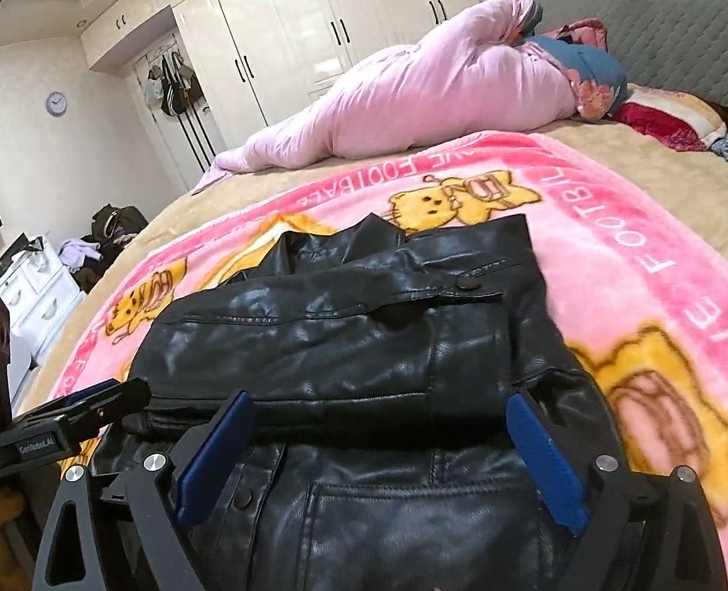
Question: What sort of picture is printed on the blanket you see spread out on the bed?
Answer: Yellow cartoon animals

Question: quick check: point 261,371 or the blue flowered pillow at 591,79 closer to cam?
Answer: point 261,371

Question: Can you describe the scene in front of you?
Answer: I'm looking across a bed in a bedroom, where a black leather-look garment lies partly folded on a pink blanket. Behind it is a bunched-up pale pink cover, with light-coloured cupboards along the wall. My gripper's two jaws are open in front of the garment.

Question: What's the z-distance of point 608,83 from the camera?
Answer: 22.6 inches

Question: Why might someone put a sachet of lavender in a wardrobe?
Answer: To keep moths away

